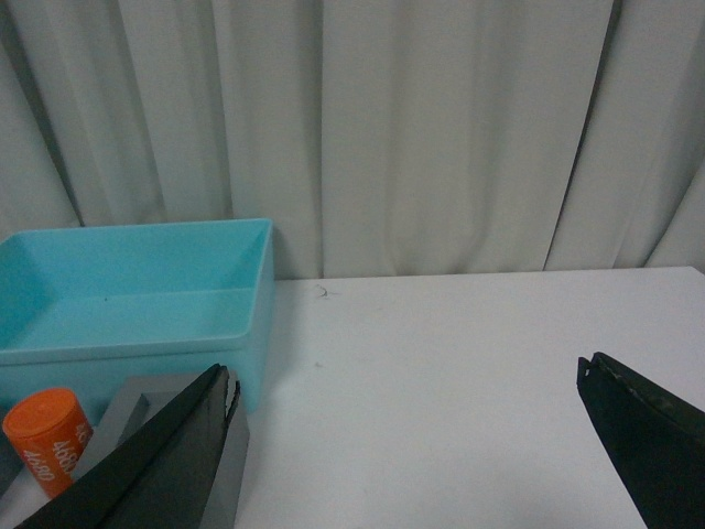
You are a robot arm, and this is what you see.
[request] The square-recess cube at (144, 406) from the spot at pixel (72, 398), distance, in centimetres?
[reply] 5
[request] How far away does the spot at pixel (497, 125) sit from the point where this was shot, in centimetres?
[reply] 51
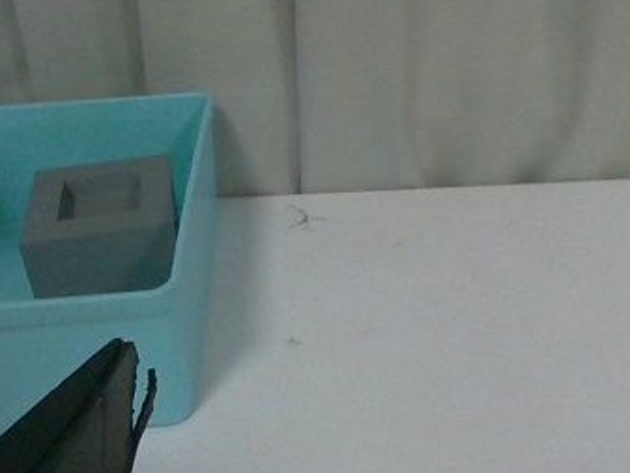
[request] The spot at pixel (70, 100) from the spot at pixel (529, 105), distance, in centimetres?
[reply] 36
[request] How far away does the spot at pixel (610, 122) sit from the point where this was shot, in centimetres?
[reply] 58
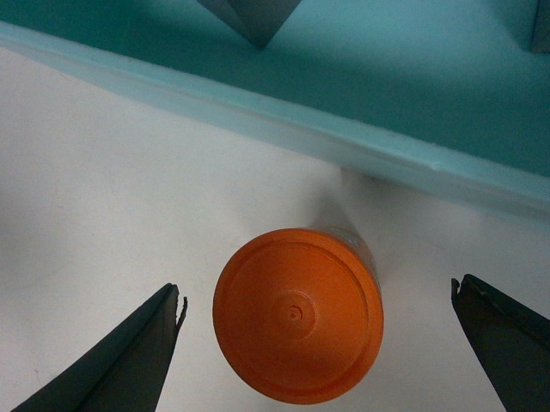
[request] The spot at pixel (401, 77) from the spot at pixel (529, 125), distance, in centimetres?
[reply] 6
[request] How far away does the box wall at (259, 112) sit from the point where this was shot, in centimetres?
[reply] 7
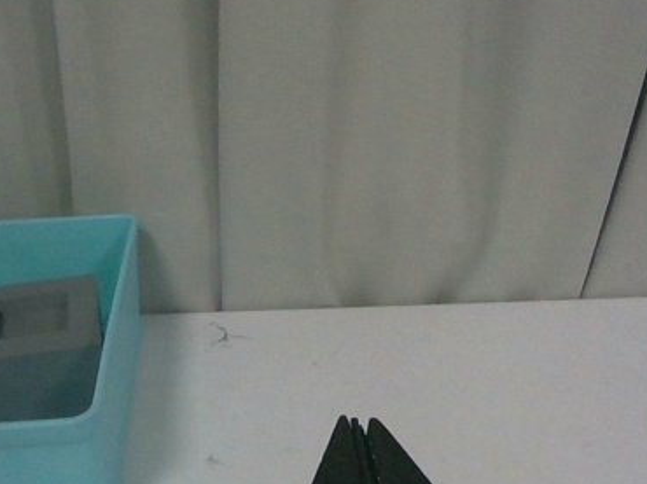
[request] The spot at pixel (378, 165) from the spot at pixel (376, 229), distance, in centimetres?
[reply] 6
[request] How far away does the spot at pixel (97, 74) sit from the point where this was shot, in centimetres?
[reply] 47
